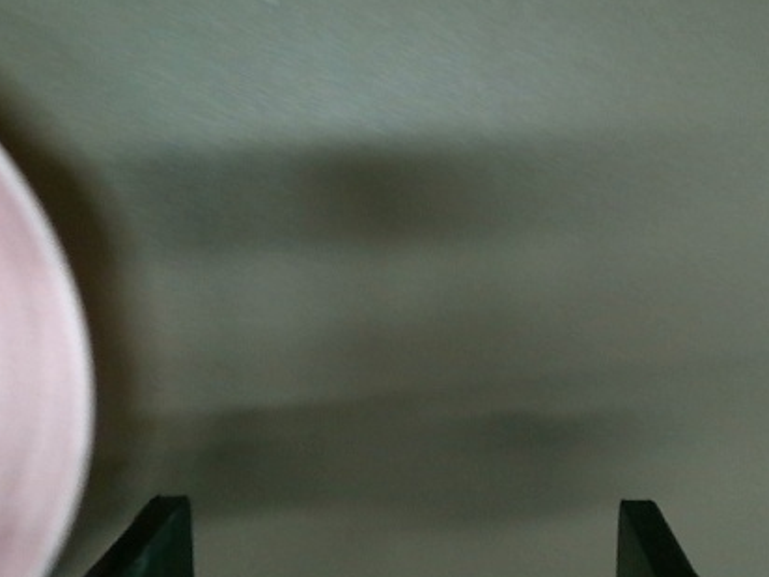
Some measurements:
The plate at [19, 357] sits 10.8 cm from the gripper's fingertips.
